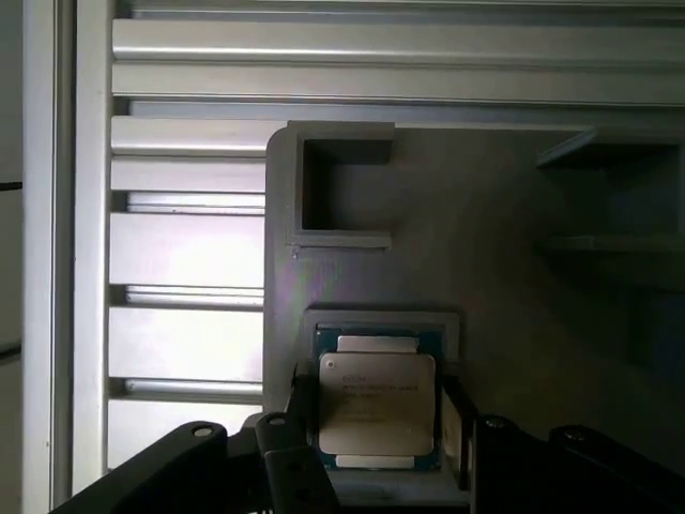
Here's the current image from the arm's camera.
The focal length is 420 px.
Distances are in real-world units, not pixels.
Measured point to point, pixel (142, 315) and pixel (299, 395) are 8 centimeters apart.
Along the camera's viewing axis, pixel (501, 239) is 17 centimeters out.
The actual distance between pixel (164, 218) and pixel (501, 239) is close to 14 centimeters.
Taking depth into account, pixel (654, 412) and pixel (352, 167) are 16 centimeters apart.
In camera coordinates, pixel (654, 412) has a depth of 17 centimeters.
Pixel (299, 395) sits 14 centimeters from the camera.
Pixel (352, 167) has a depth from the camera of 17 centimeters.
